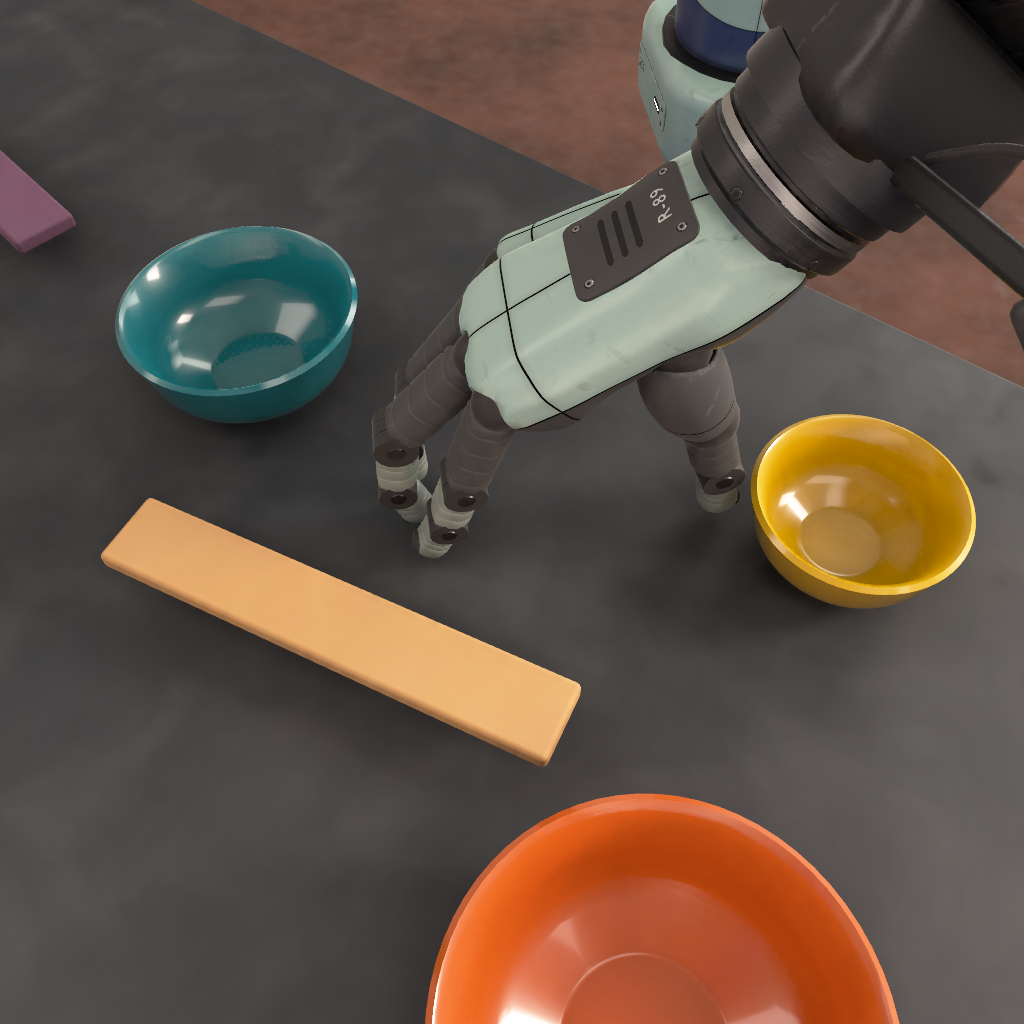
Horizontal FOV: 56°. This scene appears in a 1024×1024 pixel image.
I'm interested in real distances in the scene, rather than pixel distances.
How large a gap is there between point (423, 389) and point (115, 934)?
200mm

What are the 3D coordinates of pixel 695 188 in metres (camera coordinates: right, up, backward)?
(0.052, 0.092, -0.270)

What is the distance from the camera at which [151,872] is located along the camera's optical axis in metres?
0.31

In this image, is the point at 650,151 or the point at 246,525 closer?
the point at 246,525

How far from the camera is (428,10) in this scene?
2388 mm

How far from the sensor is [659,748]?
333 mm

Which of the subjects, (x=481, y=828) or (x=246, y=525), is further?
(x=246, y=525)

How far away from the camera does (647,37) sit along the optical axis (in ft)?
2.96

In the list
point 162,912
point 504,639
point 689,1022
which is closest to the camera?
point 689,1022

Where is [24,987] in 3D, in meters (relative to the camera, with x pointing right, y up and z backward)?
(-0.150, -0.146, -0.293)

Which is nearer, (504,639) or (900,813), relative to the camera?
(900,813)

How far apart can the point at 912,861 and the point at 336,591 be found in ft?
0.70

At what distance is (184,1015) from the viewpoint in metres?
0.29

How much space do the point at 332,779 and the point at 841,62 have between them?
26.3cm

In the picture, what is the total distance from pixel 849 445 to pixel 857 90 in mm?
178

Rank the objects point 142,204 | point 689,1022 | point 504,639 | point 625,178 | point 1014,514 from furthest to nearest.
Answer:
point 625,178 > point 142,204 > point 1014,514 > point 504,639 > point 689,1022

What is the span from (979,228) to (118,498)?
1.082 feet

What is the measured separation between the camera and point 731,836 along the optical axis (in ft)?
0.89

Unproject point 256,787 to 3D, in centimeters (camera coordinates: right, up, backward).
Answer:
(-8.8, -9.5, -32.7)

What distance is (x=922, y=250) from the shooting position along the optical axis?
6.137 feet

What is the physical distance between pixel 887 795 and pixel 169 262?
35.7cm

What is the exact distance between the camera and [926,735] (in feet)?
1.10

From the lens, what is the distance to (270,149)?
52.7cm
